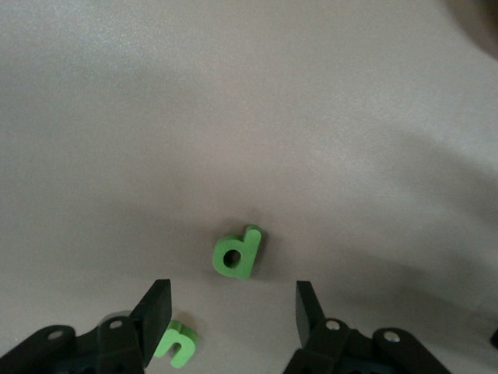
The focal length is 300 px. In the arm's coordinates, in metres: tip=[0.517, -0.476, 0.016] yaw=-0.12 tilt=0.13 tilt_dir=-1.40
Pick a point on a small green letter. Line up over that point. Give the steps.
Small green letter: at (234, 255)
Going straight down, the gripper lands at: (233, 284)
Gap right in the image ≈ 0.002 m
Gap up in the image ≈ 0.020 m
Image right, in the arm's axes = (cos(yaw), sin(yaw)) = (cos(-0.12), sin(-0.12)) = (0.993, -0.120)
Image up, in the arm's axes = (-sin(yaw), cos(yaw)) = (0.120, 0.993)
Move = gap right * image right + gap up * image up = 0.002 * (0.993, -0.120) + 0.020 * (0.120, 0.993) = (0.004, 0.020) m
Target = tip + move = (0.517, -0.476) + (0.004, 0.020) = (0.521, -0.456) m
Distance to move = sqrt(0.004^2 + 0.020^2) = 0.02040 m
Lined up before moving (within 0.02 m)? 0.02040 >= 0.02, so no
